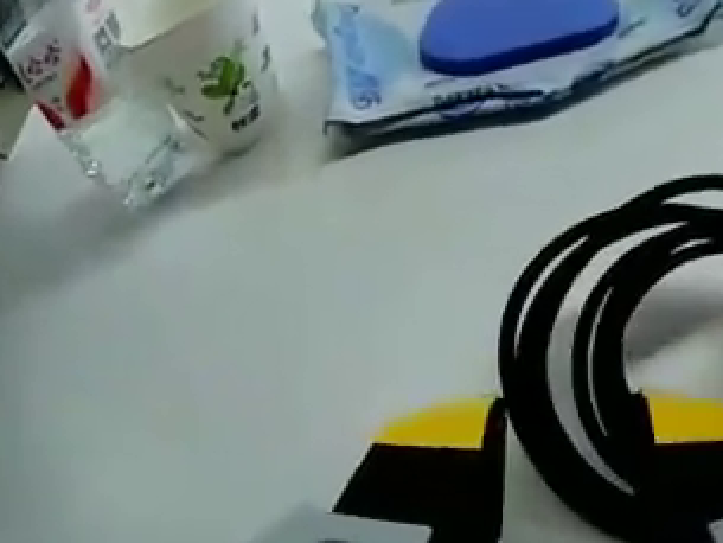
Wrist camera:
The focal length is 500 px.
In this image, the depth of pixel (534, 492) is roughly 137 millimeters.
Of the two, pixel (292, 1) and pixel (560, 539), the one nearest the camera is pixel (560, 539).
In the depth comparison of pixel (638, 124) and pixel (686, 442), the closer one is pixel (686, 442).
